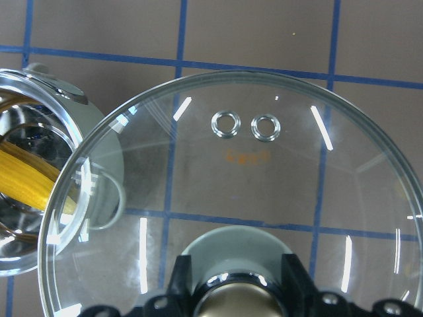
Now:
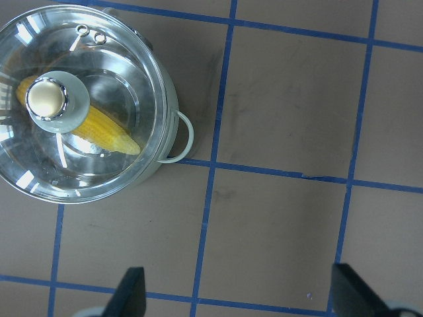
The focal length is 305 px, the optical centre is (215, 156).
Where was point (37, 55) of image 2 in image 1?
out of view
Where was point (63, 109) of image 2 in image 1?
out of view
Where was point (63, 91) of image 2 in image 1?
out of view
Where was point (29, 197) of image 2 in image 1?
out of view
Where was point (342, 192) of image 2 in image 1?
[308, 239]
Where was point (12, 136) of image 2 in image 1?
out of view
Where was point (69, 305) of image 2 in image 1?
out of view
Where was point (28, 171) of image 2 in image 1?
out of view
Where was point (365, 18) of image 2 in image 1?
[324, 51]
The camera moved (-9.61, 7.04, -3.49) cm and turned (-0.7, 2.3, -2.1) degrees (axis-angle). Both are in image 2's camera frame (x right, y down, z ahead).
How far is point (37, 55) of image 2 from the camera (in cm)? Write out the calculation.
Same point in image 1: out of view, so can't triangulate
Depth by eye ≈ 40.4 cm
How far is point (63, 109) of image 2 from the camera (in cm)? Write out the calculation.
Same point in image 1: out of view, so can't triangulate
Depth by eye ≈ 31.2 cm
